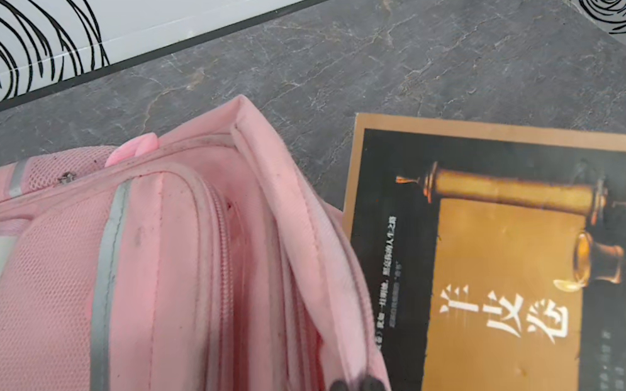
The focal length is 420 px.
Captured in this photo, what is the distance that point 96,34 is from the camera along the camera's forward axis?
50.3cm

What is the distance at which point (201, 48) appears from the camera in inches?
20.07

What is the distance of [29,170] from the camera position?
1.148ft

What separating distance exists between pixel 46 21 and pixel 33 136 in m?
0.121

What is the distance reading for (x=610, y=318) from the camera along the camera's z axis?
15.2 centimetres

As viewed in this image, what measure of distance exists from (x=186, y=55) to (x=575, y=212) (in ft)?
1.492

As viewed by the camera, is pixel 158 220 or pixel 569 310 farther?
pixel 158 220

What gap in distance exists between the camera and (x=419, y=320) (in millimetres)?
169

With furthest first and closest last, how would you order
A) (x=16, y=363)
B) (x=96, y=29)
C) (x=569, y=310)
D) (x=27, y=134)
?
1. (x=96, y=29)
2. (x=27, y=134)
3. (x=16, y=363)
4. (x=569, y=310)

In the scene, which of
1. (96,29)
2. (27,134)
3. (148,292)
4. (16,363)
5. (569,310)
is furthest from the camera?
(96,29)

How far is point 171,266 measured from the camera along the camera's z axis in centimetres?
18.2

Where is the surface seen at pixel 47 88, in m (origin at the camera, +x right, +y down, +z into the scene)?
(-0.294, -0.115, 0.504)

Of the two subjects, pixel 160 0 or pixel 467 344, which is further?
pixel 160 0

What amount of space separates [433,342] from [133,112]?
39.8 cm

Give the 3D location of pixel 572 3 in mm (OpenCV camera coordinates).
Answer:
(408, -281, 598)

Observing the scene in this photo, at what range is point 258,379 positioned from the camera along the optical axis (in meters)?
0.146

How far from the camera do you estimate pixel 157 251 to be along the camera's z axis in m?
0.189

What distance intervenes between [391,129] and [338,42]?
359mm

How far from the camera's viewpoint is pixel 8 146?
44.1 cm

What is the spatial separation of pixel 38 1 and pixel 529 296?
0.520 m

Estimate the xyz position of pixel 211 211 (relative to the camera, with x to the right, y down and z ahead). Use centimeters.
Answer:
(-4.0, 0.5, 18.1)

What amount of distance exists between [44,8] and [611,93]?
63.7cm

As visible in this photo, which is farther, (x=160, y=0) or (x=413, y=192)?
(x=160, y=0)
